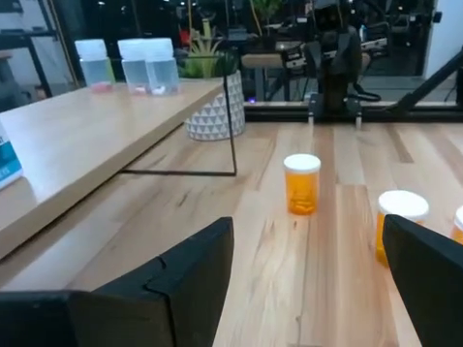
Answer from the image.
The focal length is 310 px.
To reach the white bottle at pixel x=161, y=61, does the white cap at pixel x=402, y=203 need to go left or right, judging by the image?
Left

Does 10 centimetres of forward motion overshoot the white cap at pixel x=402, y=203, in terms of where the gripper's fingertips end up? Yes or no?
No

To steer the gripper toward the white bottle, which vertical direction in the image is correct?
Up

